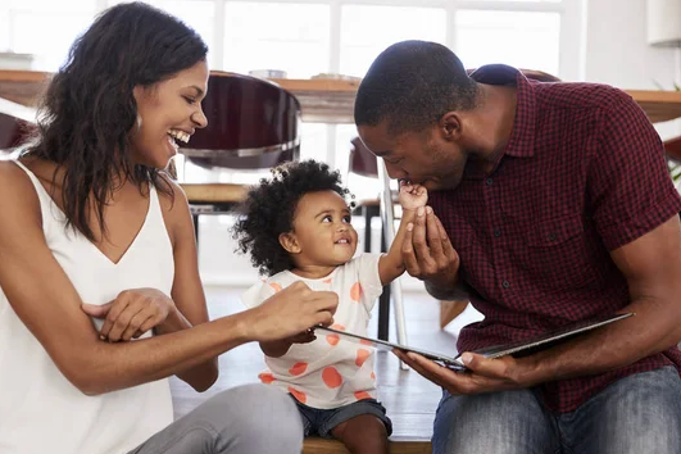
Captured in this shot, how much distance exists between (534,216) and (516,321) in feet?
0.62

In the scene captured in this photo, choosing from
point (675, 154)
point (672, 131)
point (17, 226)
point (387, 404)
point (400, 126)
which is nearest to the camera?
point (17, 226)

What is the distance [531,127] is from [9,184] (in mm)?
831

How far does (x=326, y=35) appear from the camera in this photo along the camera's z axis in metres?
6.38

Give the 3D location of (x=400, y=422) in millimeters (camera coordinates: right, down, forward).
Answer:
(131, 426, 1891)

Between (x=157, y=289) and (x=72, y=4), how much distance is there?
5.44m

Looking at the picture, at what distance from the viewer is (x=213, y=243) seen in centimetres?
638

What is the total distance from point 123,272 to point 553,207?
0.71 m

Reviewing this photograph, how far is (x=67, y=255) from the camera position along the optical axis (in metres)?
1.27

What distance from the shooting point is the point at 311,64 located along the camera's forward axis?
21.1ft

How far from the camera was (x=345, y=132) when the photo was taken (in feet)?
21.1

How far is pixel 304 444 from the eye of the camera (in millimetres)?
1670

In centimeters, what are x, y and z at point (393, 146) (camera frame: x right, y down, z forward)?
(9, -14, 152)

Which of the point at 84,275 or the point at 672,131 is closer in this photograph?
the point at 84,275

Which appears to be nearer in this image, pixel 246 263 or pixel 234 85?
pixel 234 85

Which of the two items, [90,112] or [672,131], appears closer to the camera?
[90,112]

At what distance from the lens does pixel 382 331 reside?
295 centimetres

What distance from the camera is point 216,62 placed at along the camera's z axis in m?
6.32

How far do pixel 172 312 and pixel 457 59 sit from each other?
2.14 feet

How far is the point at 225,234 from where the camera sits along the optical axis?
6350 millimetres

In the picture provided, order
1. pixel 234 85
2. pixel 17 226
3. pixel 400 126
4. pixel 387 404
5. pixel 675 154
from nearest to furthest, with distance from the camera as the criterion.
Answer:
pixel 17 226 → pixel 400 126 → pixel 387 404 → pixel 234 85 → pixel 675 154

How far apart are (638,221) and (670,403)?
29 cm

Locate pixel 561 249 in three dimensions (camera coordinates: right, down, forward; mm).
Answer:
(372, 38, 1470)
